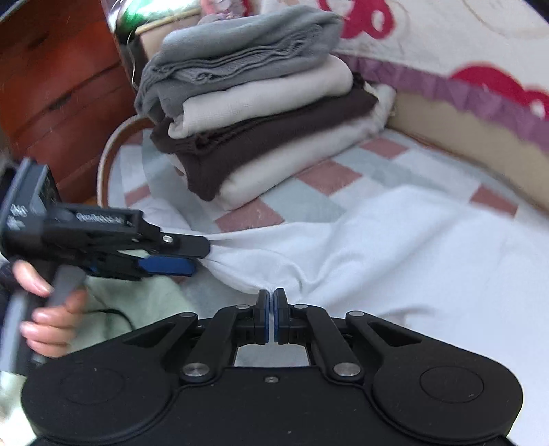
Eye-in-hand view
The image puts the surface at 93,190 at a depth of fifty-two centimetres.
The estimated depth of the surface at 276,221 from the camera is thirty-one centimetres.
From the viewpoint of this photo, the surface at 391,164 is thirty-five centimetres away.
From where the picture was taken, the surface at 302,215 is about thirty-one centimetres away.
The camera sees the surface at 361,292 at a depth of nineteen centimetres.
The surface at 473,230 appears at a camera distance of twenty-three centimetres.
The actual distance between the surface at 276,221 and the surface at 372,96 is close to twenty-eight centimetres.
